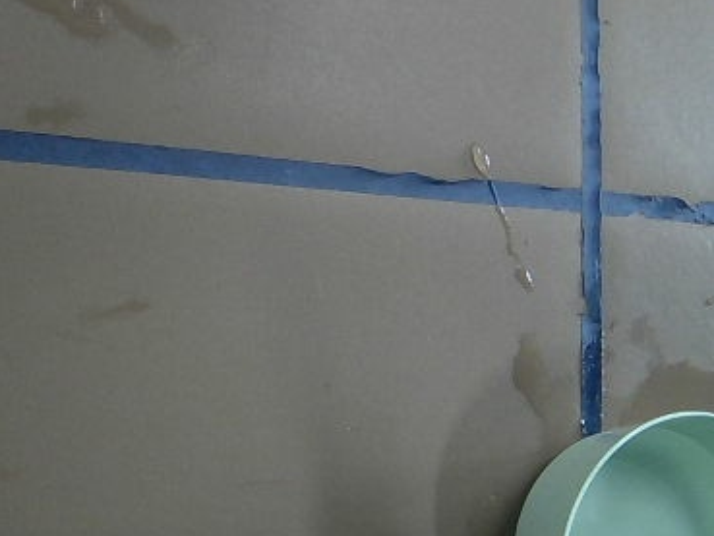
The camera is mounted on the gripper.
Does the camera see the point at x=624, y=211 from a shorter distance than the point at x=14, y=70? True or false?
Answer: false
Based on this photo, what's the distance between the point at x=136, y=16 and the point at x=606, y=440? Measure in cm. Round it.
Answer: Somewhere around 23 cm.
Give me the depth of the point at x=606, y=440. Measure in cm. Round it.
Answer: It's about 34 cm away.
